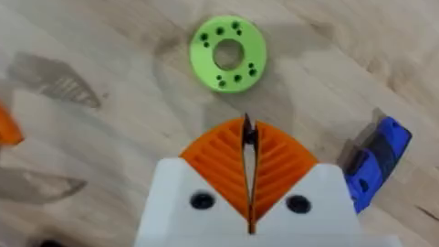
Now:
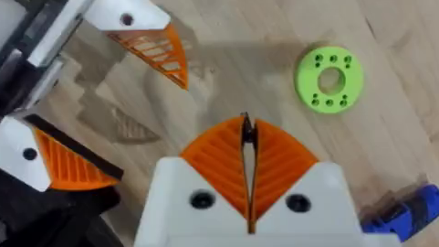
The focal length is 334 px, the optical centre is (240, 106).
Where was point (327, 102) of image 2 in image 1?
[235, 79]
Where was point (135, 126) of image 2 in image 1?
[56, 181]
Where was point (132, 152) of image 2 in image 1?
[65, 206]
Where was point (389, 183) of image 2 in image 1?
[344, 133]
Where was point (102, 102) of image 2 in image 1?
[11, 170]
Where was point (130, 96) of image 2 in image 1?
[36, 153]
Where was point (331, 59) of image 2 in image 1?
[218, 32]
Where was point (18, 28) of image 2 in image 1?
out of view
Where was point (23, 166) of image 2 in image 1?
out of view
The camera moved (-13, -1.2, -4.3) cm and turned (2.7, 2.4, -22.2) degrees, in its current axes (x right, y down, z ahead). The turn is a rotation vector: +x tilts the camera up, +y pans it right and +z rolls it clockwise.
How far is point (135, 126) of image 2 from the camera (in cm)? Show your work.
Match in image 1: (56, 181)
Lens distortion: small
Without the rotation = (56, 181) rotated by (-2.7, -2.4, 22.2) degrees = (18, 119)
Shift in x = 18 - 135 = -117 px
Pixels from centre = 18 - 240 = -222 px
Depth = (focal length * move right - pixels from centre * move ahead) / shift = (334 * (-13) - (-222) * (-4.3)) / (-117) = (-4342 - 954.6) / (-117) = -5296.6 / (-117) = 45.3 cm
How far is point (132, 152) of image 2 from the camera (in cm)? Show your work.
Match in image 1: (65, 206)
Lens distortion: small
Without the rotation = (65, 206) rotated by (-2.7, -2.4, 22.2) degrees = (16, 146)
Shift in x = 16 - 132 = -116 px
Pixels from centre = 16 - 240 = -224 px
Depth = (focal length * move right - pixels from centre * move ahead) / shift = (334 * (-13) - (-224) * (-4.3)) / (-116) = (-4342 - 963.2) / (-116) = -5305.2 / (-116) = 45.7 cm
